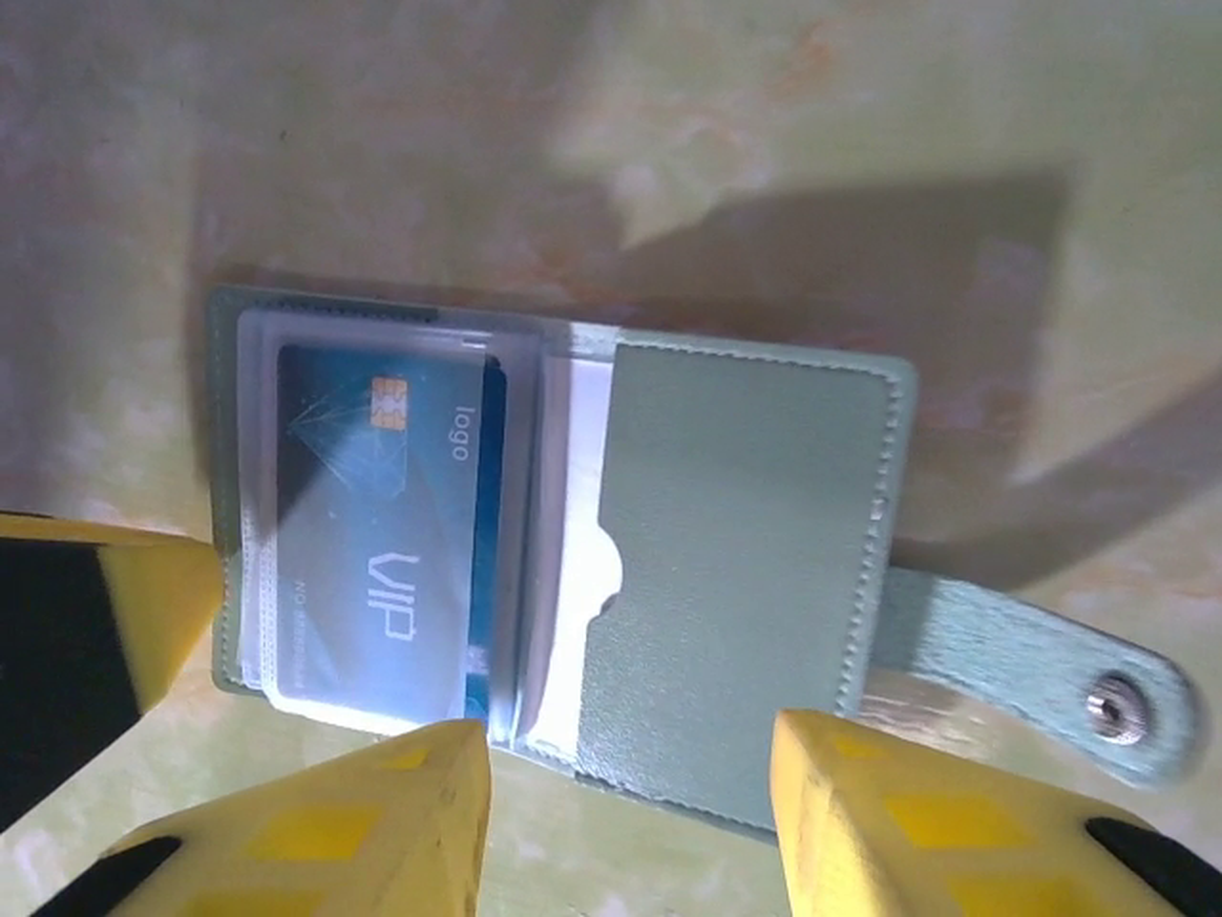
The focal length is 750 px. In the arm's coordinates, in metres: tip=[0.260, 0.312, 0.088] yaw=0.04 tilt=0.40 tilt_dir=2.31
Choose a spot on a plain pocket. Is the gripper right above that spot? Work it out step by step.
Plain pocket: at (745, 574)
Where the gripper would land: (709, 590)
Gap right in the picture ≈ 0.007 m
Gap up in the picture ≈ 0.004 m
Picture right, in the arm's axes = (cos(yaw), sin(yaw)) = (cos(0.04), sin(0.04)) = (0.999, 0.040)
Picture up, in the arm's axes = (-sin(yaw), cos(yaw)) = (-0.040, 0.999)
Move = gap right × picture right + gap up × picture up = 0.007 × (0.999, 0.040) + 0.004 × (-0.040, 0.999) = (0.007, 0.004) m
New position = tip + move = (0.260, 0.312) + (0.007, 0.004) = (0.267, 0.316) m
Distance to move = √(0.007² + 0.004²) = 0.008 m
Lined up (within 0.02 m)? 0.008 < 0.02, so yes
